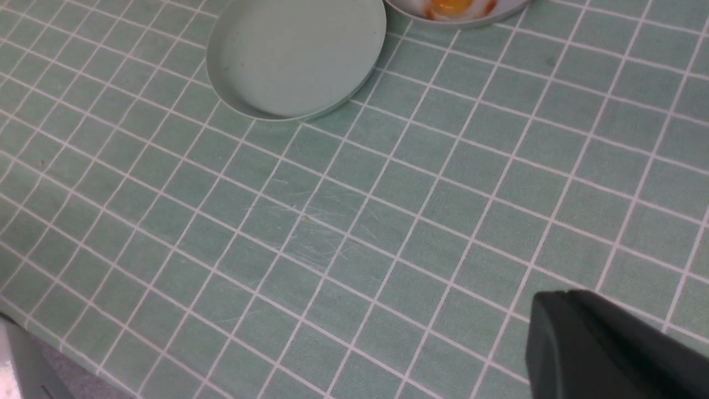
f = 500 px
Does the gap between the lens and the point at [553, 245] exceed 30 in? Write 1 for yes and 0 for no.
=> 0
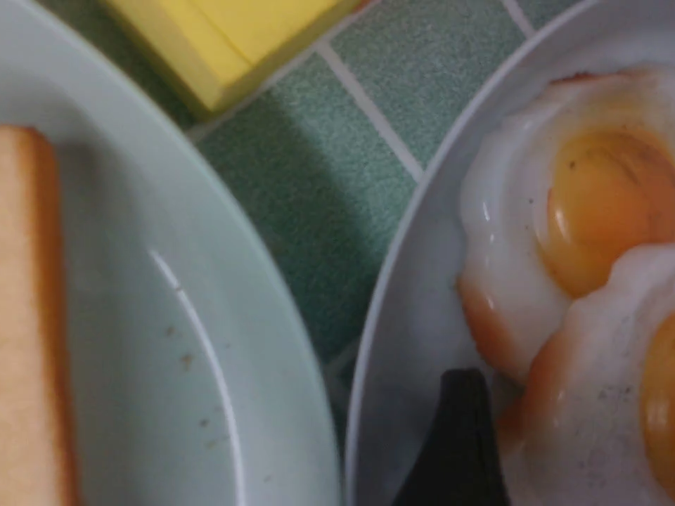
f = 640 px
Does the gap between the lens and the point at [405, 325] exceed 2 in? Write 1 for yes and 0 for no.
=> 1
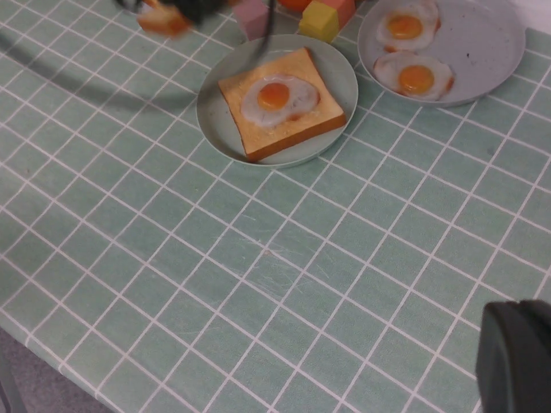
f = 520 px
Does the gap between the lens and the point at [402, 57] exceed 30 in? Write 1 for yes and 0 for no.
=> 0
